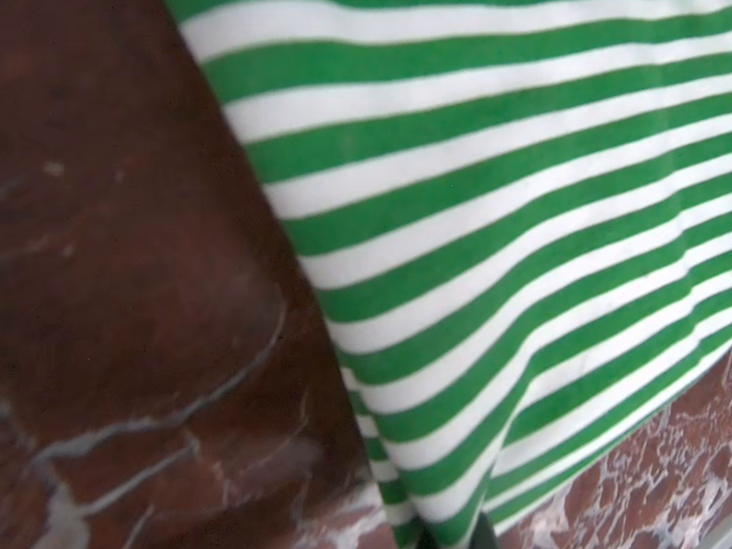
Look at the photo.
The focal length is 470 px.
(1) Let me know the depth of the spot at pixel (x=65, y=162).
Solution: It's roughly 8.1cm from the lens.
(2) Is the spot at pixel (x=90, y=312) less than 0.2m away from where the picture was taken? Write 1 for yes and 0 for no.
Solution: 1
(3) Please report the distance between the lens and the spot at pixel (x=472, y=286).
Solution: The camera is 8.8cm from the spot at pixel (x=472, y=286).
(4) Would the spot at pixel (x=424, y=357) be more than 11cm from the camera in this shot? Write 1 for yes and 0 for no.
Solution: 0
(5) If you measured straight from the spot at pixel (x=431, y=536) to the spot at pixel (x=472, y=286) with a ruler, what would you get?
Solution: They're about 4.3cm apart.
